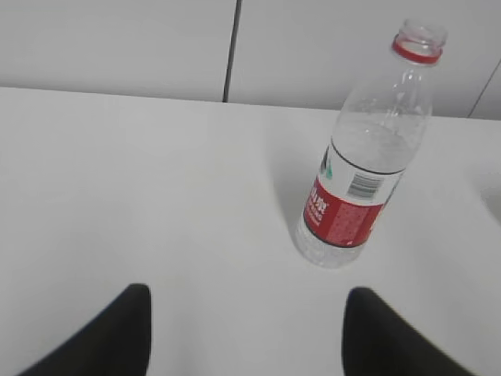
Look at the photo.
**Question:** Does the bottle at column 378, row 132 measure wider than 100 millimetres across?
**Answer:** no

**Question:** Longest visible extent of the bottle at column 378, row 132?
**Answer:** about 21.3 centimetres

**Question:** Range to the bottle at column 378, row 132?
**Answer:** about 31.7 centimetres

